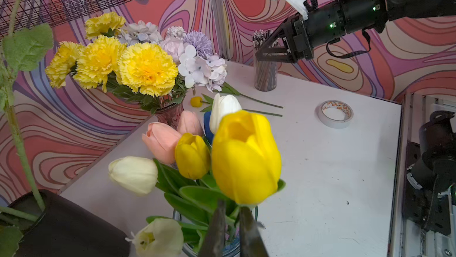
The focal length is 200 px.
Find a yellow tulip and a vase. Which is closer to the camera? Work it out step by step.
Yellow tulip: pixel (191, 149), depth ≈ 17.5 cm
Vase: pixel (72, 246), depth ≈ 29.4 cm
Comparison: 17.5 < 29.4
Closer to the camera: yellow tulip
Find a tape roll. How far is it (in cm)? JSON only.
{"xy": [332, 121], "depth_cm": 56.3}
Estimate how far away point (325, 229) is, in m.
0.40
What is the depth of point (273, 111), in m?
0.65
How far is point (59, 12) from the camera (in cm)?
46.0
